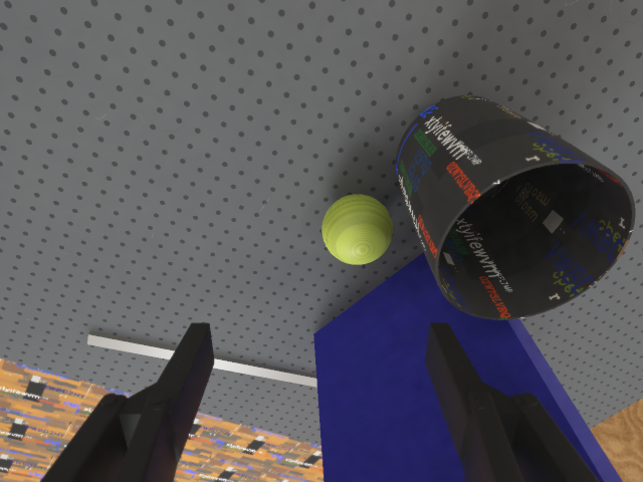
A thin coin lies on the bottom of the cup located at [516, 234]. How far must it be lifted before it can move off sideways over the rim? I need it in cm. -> 8.4
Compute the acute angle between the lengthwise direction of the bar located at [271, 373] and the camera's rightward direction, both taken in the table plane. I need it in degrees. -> 22
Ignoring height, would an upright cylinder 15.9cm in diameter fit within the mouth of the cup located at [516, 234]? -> no
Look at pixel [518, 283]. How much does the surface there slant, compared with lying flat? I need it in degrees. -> 89
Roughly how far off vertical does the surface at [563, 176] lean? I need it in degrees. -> 2
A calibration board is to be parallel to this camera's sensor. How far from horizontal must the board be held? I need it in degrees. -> 36
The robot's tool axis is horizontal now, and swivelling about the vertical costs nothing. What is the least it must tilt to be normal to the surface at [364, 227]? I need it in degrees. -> 53
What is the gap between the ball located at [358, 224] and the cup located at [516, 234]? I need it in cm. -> 1.1
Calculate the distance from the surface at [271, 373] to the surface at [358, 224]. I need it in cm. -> 17.1
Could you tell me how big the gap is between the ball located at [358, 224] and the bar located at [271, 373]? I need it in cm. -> 13.4
